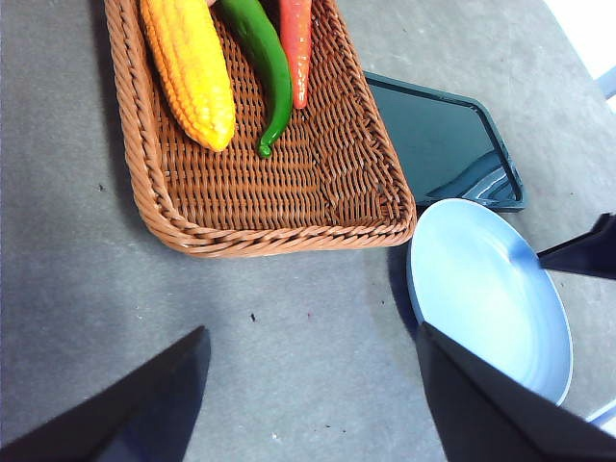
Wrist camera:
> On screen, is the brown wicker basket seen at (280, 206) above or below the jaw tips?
In the frame, the brown wicker basket seen at (280, 206) is above the jaw tips.
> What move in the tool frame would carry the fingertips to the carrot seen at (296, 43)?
The fingertips will meet the carrot seen at (296, 43) after a gripper-frame move of 17 millimetres to the left, 90 millimetres up and 295 millimetres forward.
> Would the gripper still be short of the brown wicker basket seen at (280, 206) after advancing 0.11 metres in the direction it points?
yes
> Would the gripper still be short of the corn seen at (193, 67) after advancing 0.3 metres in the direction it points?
no
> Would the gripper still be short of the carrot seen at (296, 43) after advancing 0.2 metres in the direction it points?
yes
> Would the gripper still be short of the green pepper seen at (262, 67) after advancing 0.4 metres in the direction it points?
no
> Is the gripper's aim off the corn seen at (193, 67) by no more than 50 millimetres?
no
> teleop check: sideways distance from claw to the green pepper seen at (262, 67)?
Maybe 45 millimetres to the left.
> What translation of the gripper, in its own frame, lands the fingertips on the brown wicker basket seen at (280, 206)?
It's 27 millimetres to the left, 26 millimetres down and 208 millimetres forward.
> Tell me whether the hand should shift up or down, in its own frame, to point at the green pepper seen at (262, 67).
In gripper coordinates, the vertical direction toward the green pepper seen at (262, 67) is up.
